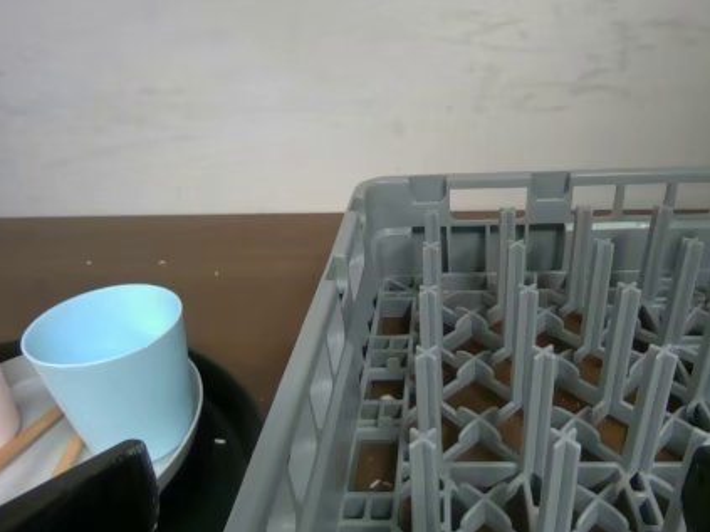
Question: From where this photo was taken, how far away is the surface at (x=220, y=423)?
[A] 34.7 cm
[B] 17.7 cm
Answer: [A] 34.7 cm

Question: Range to the blue cup seen at (x=114, y=375)?
[A] 27.6 cm
[B] 16.1 cm
[C] 47.5 cm
Answer: [A] 27.6 cm

Question: Camera-wise, the surface at (x=161, y=93) or the rack pegs seen at (x=652, y=400), which is closer?
[A] the surface at (x=161, y=93)
[B] the rack pegs seen at (x=652, y=400)
Answer: [B] the rack pegs seen at (x=652, y=400)

Question: How much extra distance from the camera does the surface at (x=460, y=413) have compared with the surface at (x=568, y=485)?
[A] 11.3 cm
[B] 42.8 cm
[C] 22.0 cm
Answer: [A] 11.3 cm

Question: Work out how far the surface at (x=428, y=130) is from the camera's viewpoint.
[A] 58.5 cm
[B] 26.6 cm
[C] 18.0 cm
[D] 39.5 cm
Answer: [A] 58.5 cm

Question: Estimate the camera's range to the surface at (x=470, y=413).
[A] 31.3 cm
[B] 7.7 cm
[C] 15.6 cm
Answer: [A] 31.3 cm

Question: Distance of the surface at (x=568, y=485) relative to the rack pegs seen at (x=652, y=400)?
[A] 15.4 cm
[B] 7.7 cm
Answer: [B] 7.7 cm

